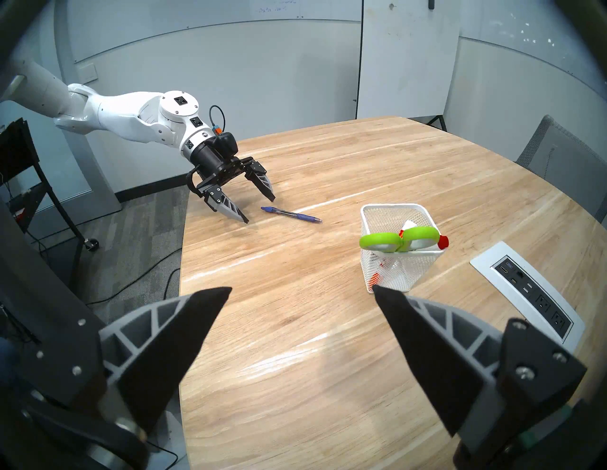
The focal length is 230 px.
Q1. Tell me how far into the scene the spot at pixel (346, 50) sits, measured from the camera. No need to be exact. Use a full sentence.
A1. Looking through the camera, the spot at pixel (346, 50) is about 1.9 meters away.

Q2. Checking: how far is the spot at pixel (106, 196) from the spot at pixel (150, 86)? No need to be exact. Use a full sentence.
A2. The vector from the spot at pixel (106, 196) to the spot at pixel (150, 86) has a length of 0.9 meters.

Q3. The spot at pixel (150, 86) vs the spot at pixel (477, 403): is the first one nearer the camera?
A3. no

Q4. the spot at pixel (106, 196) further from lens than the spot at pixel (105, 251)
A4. yes

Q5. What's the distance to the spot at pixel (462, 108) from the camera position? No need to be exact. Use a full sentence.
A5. The camera sees the spot at pixel (462, 108) at a depth of 2.2 meters.

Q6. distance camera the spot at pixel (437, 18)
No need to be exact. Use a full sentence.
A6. The spot at pixel (437, 18) appears at a camera distance of 1.7 meters.

